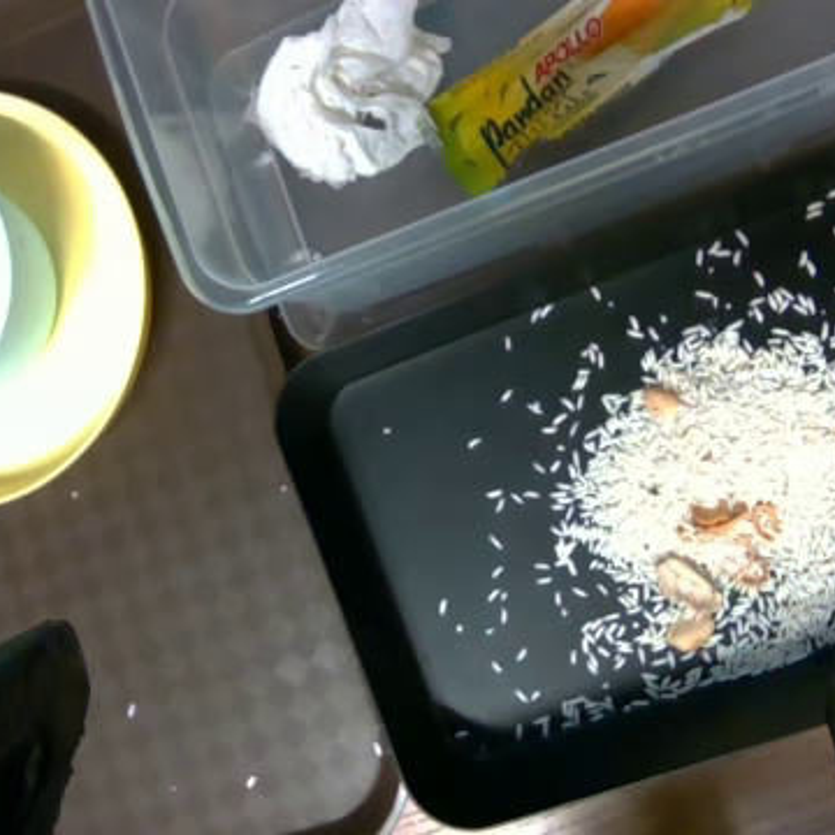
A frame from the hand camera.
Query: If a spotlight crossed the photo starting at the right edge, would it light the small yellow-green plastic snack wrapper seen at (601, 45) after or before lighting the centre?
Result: Before
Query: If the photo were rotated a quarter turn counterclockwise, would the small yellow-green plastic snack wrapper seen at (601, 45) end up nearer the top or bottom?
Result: Top
